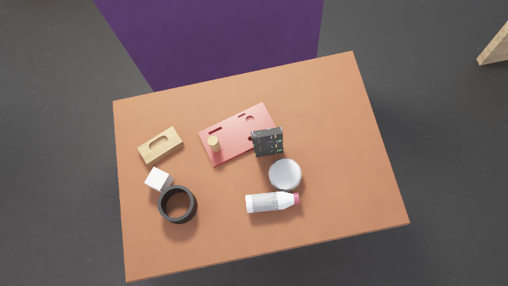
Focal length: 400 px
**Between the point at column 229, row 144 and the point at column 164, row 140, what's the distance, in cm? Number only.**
18

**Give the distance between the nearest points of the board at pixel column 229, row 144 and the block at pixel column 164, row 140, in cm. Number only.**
5

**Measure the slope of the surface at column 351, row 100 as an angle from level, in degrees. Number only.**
0

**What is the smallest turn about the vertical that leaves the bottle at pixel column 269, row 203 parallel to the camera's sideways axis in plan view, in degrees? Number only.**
5

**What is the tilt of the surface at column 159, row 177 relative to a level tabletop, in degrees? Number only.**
0

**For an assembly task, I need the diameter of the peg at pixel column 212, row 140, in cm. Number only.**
3

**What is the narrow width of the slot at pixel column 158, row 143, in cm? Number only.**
3

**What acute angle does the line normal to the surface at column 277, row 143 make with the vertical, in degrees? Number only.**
90

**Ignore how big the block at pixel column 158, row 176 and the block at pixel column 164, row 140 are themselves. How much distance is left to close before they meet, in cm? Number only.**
3

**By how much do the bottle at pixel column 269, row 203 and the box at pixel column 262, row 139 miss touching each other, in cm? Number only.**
11

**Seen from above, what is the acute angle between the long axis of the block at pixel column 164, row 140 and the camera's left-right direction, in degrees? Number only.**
33

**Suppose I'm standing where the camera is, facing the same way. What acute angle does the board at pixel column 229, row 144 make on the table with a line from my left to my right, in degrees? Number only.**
26

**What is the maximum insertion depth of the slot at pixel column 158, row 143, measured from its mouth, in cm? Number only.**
1

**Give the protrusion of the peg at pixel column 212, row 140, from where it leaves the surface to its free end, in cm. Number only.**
5

